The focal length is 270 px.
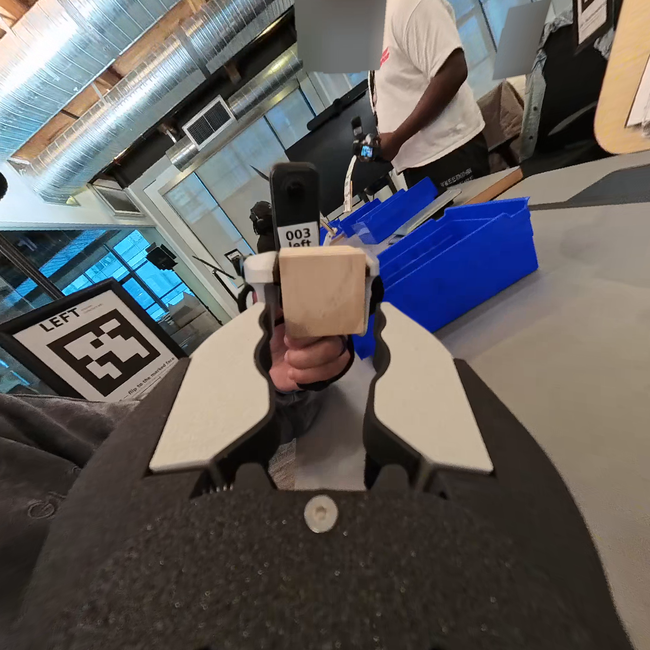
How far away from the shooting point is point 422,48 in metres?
0.944

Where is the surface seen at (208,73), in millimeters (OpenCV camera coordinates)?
(-1179, -2553, 2766)

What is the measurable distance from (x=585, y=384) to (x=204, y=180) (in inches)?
219.30

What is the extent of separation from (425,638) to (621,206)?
0.590 metres

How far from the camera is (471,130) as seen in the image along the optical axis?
3.467 feet

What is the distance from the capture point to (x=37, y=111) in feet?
7.093

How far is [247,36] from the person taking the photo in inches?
106.45

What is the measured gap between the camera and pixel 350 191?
2186 millimetres

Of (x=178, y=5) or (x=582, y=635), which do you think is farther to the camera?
(x=178, y=5)

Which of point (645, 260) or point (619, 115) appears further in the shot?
point (645, 260)

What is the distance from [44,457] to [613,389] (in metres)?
0.505

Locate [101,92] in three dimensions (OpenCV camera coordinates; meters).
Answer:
(-2.297, -2.384, 2.801)

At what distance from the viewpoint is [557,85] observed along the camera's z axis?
1.242m

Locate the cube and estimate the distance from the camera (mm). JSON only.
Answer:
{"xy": [322, 291], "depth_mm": 126}

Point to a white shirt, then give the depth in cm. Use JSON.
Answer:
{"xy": [422, 88], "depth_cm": 106.0}

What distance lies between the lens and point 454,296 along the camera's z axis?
387 millimetres

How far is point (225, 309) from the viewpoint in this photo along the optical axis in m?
4.948

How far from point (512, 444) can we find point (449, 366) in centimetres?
2.8

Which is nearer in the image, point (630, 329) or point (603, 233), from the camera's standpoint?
point (630, 329)
